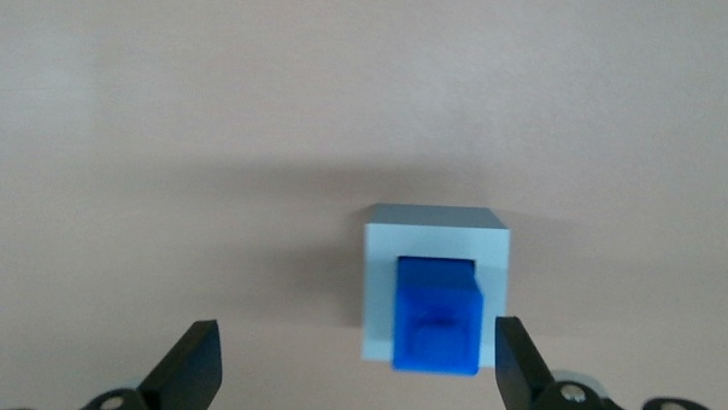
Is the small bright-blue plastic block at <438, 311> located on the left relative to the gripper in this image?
No
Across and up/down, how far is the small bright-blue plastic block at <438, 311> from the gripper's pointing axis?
Right by 3.5 cm, down by 4.3 cm
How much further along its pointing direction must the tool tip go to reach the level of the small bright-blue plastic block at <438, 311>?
9.0 cm
